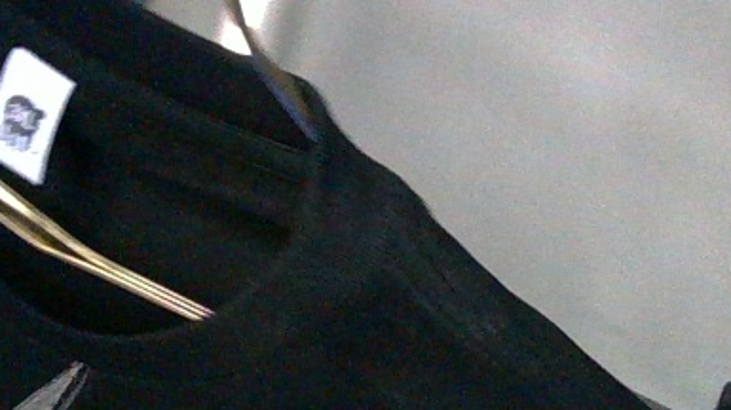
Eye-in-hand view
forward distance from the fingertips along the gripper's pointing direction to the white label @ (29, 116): 9.8 centimetres
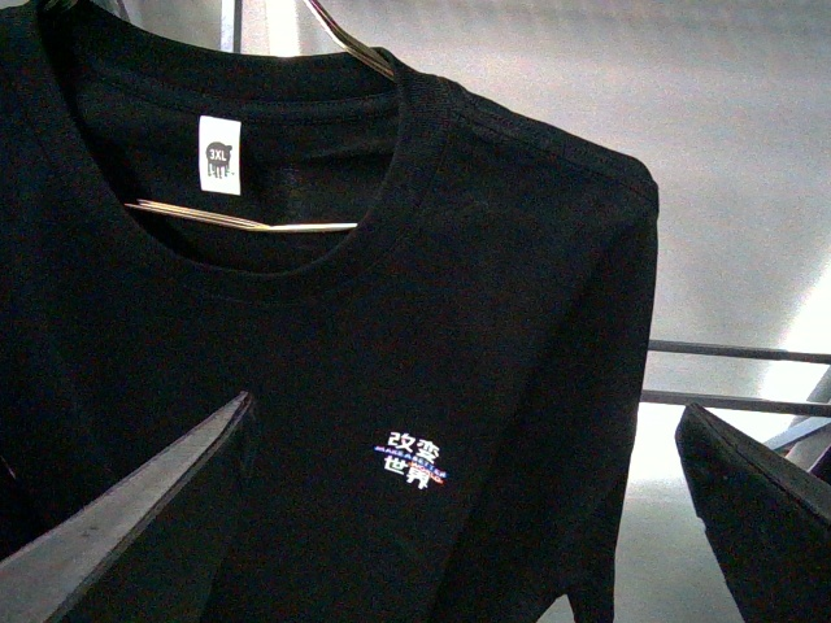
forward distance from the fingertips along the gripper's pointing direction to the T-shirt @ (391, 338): 14.7 centimetres
